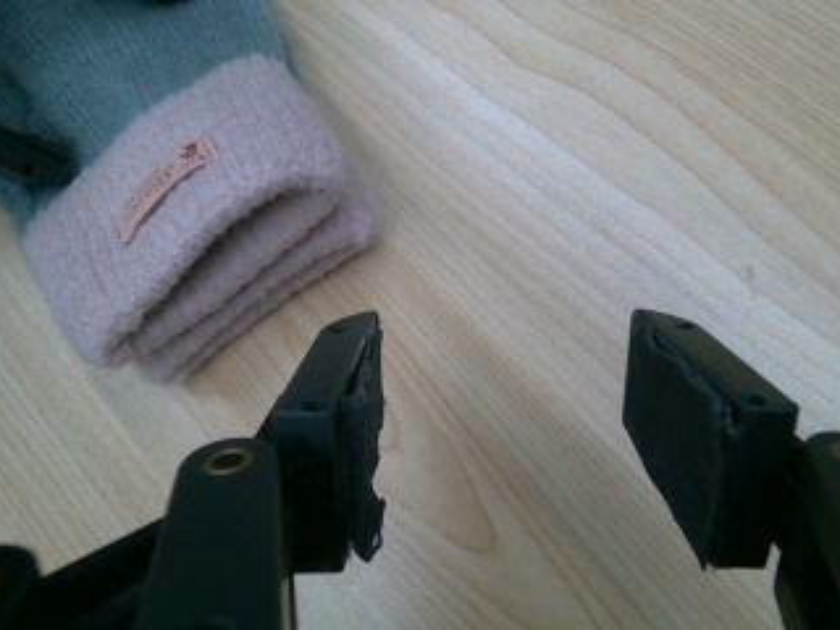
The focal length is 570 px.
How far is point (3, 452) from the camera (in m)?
0.16
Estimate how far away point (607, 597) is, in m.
0.14
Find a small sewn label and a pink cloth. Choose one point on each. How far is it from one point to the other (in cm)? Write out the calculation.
Small sewn label: pixel (195, 153), depth ~ 13.9 cm
Pink cloth: pixel (261, 221), depth ~ 14.1 cm
Difference across the image ~ 2.2 cm
Depth difference = 14.1 - 13.9 = 0.2 cm
Distance = sqrt(difference across the image**2 + depth difference**2) = sqrt(2.2**2 + 0.2**2) = 2.2 cm
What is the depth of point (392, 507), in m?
0.15
